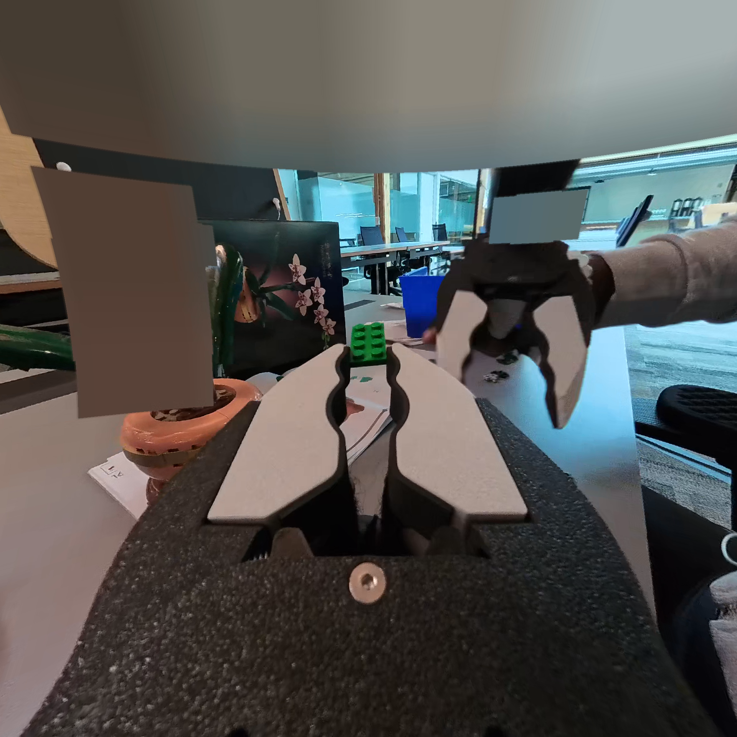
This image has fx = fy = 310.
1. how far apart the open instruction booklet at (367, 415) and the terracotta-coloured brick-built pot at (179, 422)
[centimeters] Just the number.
16.0
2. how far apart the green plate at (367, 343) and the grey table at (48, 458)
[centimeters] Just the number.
31.3
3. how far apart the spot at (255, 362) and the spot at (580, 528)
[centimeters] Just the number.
37.0
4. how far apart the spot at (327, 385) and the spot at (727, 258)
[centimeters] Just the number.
36.5
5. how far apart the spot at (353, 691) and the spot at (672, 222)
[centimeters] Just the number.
692.4
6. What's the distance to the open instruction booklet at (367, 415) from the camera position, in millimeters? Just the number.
293
